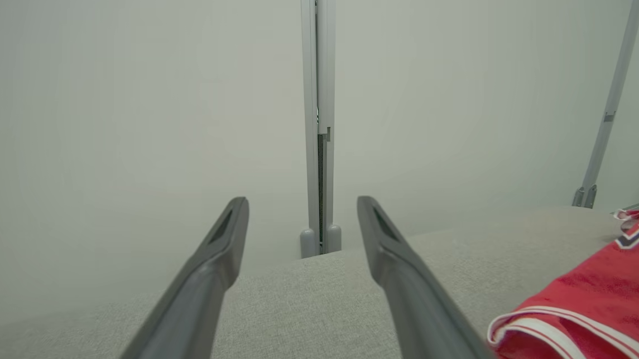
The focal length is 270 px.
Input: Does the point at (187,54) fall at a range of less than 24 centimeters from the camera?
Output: No.
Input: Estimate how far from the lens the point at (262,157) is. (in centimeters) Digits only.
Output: 62.5
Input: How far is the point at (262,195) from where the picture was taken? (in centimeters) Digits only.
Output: 65.2
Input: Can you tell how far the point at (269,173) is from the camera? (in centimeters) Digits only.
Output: 64.2
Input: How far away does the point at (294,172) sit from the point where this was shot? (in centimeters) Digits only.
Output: 66.3
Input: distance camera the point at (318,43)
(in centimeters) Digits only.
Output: 59.6
